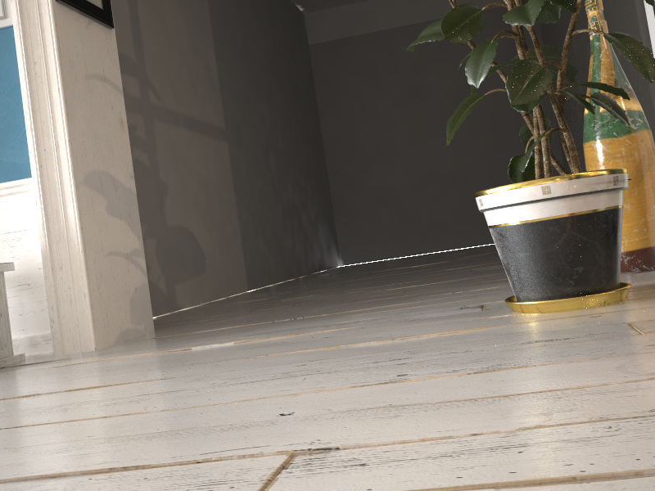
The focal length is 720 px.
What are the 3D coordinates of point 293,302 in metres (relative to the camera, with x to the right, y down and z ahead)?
(-0.15, 0.25, 3.30)

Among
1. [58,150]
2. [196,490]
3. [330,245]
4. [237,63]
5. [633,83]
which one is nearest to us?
[196,490]

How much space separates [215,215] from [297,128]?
273 centimetres

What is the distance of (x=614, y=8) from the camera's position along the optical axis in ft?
13.1

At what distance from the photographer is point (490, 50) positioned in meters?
1.61

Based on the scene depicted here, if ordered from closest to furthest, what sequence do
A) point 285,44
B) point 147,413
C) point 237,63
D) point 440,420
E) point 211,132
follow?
point 440,420 → point 147,413 → point 211,132 → point 237,63 → point 285,44

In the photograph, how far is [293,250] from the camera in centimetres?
651

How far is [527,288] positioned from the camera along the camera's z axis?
1644 mm

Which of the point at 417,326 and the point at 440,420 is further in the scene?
the point at 417,326

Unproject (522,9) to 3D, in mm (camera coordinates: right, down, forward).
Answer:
(409, -494, 1472)

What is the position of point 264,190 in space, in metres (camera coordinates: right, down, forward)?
(-0.52, -0.45, 5.91)

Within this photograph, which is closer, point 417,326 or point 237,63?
point 417,326

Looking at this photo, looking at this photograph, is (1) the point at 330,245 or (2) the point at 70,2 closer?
(2) the point at 70,2

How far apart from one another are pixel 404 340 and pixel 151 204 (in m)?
2.63

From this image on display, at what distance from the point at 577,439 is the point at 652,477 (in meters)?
0.12

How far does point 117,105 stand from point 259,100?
136 inches

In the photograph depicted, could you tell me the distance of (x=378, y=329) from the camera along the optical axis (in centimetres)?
179

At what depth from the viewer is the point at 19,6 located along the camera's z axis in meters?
2.42

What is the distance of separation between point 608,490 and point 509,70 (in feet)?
25.8

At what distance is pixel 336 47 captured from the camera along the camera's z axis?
8.33m

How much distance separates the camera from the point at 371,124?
8.27 meters

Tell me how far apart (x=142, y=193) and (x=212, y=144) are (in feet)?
3.87

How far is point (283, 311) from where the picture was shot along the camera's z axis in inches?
112
